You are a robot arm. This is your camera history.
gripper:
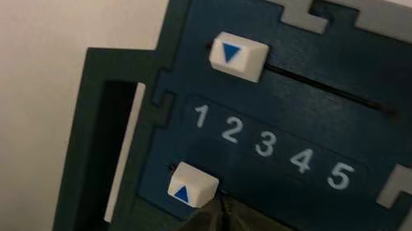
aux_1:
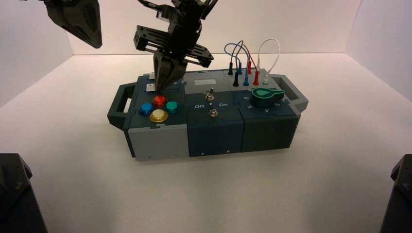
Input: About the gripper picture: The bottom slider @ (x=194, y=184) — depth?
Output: Roughly 0.140 m
